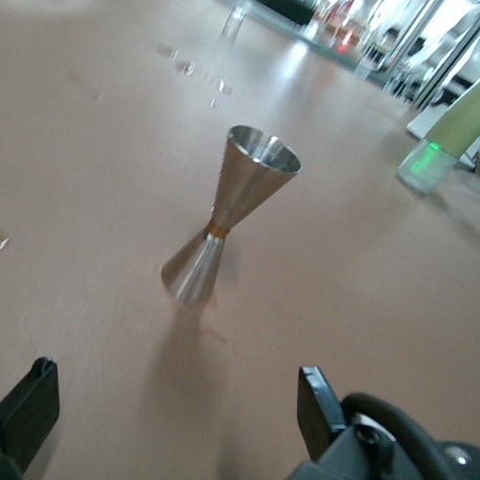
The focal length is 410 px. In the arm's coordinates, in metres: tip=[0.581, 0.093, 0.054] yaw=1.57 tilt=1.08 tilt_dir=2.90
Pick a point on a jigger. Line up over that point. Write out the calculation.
Jigger: at (227, 222)
Where the gripper would land: (135, 451)
Offset right in the image ≈ 0.027 m
Offset up in the image ≈ 0.121 m
Image right, in the arm's axes = (cos(yaw), sin(yaw)) = (cos(1.57), sin(1.57)) = (0.001, 1.000)
Image up, in the arm's axes = (-sin(yaw), cos(yaw)) = (-1.000, 0.001)
Move = offset right × image right + offset up × image up = 0.027 × (0.001, 1.000) + 0.121 × (-1.000, 0.001) = (-0.121, 0.027) m
Goal = tip + move = (0.581, 0.093) + (-0.121, 0.027) = (0.460, 0.120) m
Length of the move = √((-0.121)² + 0.027²) = 0.124 m
Lined up to begin with (within 0.02 m)? 0.124 ≥ 0.02, so no
